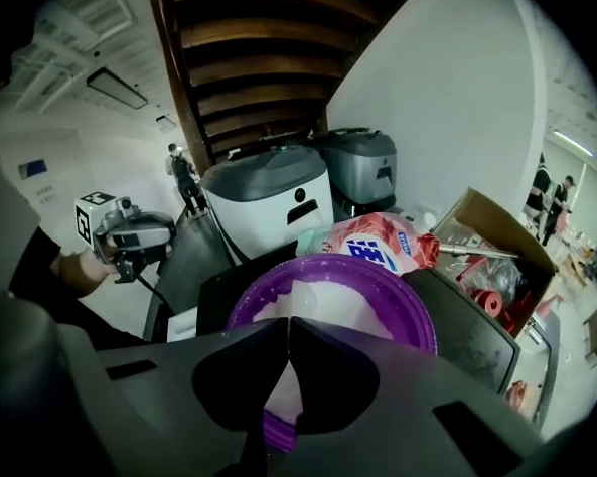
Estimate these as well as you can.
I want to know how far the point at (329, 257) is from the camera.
16.3 centimetres.
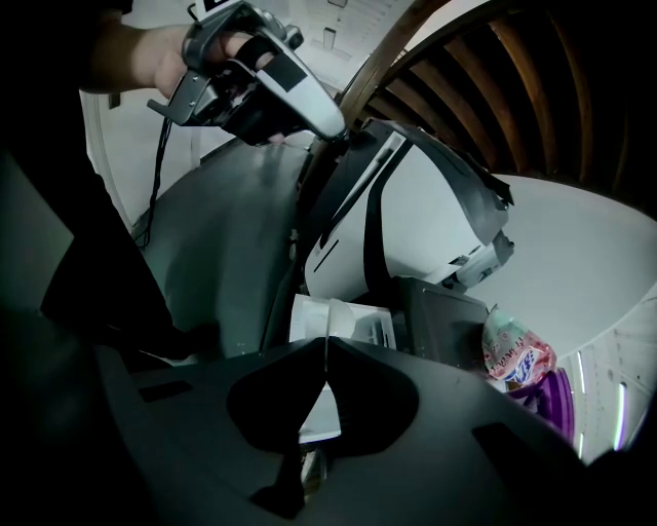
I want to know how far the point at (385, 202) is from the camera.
44.5 centimetres.
